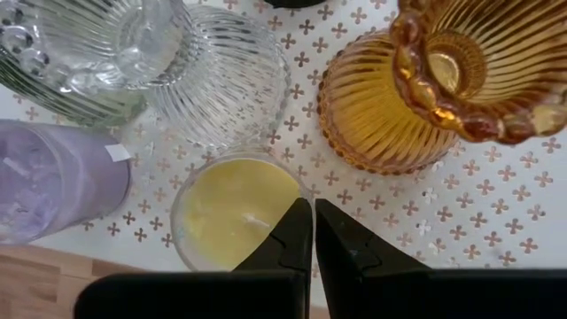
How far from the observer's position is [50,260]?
0.340 meters

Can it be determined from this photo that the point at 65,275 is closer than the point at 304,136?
No

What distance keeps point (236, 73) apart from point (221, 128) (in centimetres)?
2.8

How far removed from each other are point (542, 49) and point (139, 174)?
0.165 m

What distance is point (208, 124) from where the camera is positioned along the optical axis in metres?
0.148

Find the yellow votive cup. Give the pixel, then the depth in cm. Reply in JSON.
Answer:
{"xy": [235, 208], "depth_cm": 11.1}

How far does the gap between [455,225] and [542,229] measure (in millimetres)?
39

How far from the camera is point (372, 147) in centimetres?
11.9

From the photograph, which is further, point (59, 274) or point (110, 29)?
point (59, 274)

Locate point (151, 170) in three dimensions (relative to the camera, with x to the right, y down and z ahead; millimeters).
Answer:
(-73, 5, 153)

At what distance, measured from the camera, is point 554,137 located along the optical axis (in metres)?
0.131

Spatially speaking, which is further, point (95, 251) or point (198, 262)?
point (95, 251)

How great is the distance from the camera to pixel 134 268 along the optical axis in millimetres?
159

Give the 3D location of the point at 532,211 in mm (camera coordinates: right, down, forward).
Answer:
(114, 23, 134)

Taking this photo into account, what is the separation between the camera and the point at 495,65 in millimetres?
65

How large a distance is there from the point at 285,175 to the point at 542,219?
0.406ft

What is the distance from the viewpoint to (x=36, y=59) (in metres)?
0.112

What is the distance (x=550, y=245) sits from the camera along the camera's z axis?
0.441 feet
